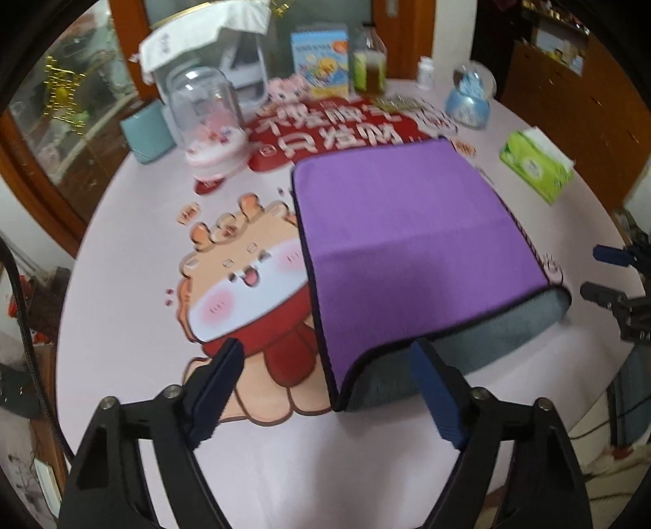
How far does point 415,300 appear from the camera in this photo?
0.226 meters

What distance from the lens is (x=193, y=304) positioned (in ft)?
0.794

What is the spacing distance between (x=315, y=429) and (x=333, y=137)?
1.358ft

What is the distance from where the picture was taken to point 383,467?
0.519 feet

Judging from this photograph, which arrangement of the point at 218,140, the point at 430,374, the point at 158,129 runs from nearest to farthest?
the point at 430,374, the point at 218,140, the point at 158,129

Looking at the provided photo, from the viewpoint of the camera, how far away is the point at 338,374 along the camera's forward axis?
0.198m

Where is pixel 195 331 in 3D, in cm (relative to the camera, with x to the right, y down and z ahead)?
(-13.1, 5.6, 22.7)

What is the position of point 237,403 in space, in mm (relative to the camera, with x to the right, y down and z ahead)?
(-77, 114, 192)

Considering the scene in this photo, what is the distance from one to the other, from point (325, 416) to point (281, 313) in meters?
0.102

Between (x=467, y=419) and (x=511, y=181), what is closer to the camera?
(x=467, y=419)

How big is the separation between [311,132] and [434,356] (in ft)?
1.384

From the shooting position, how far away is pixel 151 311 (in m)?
0.241

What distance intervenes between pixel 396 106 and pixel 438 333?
49.2 cm

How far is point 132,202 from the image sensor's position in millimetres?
350

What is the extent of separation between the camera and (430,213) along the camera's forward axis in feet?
0.912

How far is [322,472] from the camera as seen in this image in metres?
0.160

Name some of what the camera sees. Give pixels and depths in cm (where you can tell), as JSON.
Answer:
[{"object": "bottle", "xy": [370, 61]}, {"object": "glass dome", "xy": [208, 118]}, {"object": "purple towel", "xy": [407, 236], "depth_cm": 26.3}, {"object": "blue carton", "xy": [322, 61], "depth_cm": 40.7}, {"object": "teal box", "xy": [147, 134], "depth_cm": 35.7}]

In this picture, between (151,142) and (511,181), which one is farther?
(151,142)
